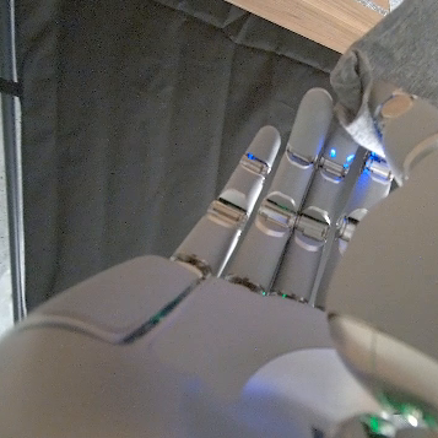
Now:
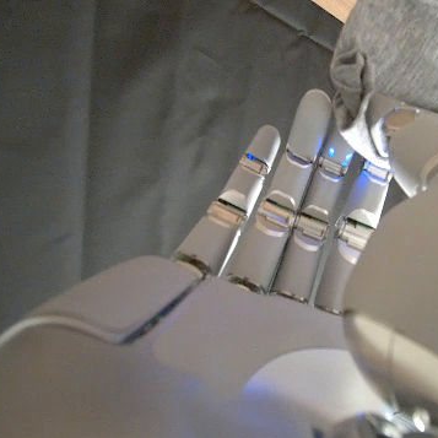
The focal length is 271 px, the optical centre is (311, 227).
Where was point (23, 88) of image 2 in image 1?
[182, 131]
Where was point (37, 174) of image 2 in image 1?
[184, 178]
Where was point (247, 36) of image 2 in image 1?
[304, 87]
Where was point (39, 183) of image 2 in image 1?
[185, 183]
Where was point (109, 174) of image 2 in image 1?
[220, 178]
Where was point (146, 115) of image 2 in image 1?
[242, 142]
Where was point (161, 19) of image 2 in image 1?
[253, 84]
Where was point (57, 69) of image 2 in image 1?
[198, 119]
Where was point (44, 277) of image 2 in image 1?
[182, 239]
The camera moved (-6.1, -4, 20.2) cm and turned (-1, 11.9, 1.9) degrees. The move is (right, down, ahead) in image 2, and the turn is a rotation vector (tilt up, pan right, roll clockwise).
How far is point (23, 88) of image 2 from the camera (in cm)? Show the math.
In image 1: (182, 131)
Lens distortion: small, but non-square pixels can throw off triangulation
Depth: about 34.1 cm
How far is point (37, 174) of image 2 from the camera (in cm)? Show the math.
In image 1: (184, 178)
Lens distortion: small
Corrected for the turn = (184, 178) rotated by (1, -11.9, -1.9) degrees = (104, 172)
Shift in x = 104 - 37 = 67 px
Pixels from centre = 104 - 311 = -207 px
Depth = (focal length * move right - pixels from centre * move ahead) / shift = (271 * (-6.1) - (-207) * 20.2) / 67 = (-1653.1 - (-4181.4)) / 67 = 2528.3 / 67 = 37.7 cm
